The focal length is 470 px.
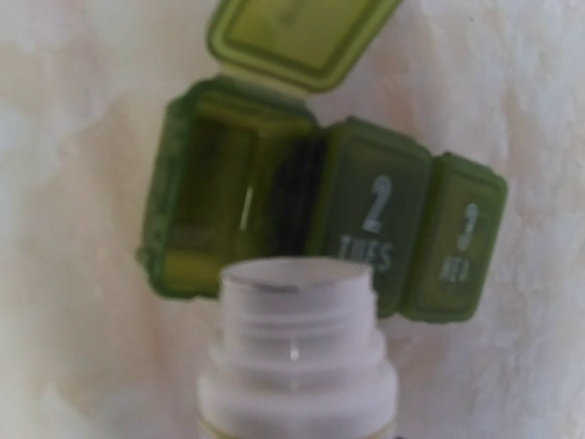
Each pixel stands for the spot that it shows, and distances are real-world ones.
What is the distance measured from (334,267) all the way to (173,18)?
0.06 metres

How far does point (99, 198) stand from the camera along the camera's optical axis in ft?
0.30

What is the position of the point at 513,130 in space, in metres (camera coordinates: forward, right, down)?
(0.154, 0.080, -0.032)

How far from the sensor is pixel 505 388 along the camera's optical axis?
0.584ft

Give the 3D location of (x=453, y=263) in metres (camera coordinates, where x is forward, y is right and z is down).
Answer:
(0.111, 0.041, 0.011)

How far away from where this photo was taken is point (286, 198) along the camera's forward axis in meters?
0.09

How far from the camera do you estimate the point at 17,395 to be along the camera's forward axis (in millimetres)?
89

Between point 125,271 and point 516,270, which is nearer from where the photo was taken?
point 125,271

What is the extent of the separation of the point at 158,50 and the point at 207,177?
0.03m

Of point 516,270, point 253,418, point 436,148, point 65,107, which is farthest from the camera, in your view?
point 516,270

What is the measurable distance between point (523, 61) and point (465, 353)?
0.352 feet

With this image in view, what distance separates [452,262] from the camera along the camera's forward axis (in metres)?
0.11

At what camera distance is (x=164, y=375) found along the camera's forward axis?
105mm

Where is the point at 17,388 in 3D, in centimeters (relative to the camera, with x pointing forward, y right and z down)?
(8.9, -5.8, 3.6)

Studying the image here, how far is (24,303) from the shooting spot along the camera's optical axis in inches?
3.47

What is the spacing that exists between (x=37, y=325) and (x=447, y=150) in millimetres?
121

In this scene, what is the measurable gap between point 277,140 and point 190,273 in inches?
1.20

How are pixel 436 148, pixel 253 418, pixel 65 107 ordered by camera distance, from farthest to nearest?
1. pixel 436 148
2. pixel 65 107
3. pixel 253 418

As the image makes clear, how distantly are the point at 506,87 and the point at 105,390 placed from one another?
0.502 feet

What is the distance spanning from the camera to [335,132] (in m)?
0.09

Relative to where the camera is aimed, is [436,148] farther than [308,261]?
Yes

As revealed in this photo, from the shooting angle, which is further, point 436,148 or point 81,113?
point 436,148

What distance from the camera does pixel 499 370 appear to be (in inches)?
6.81
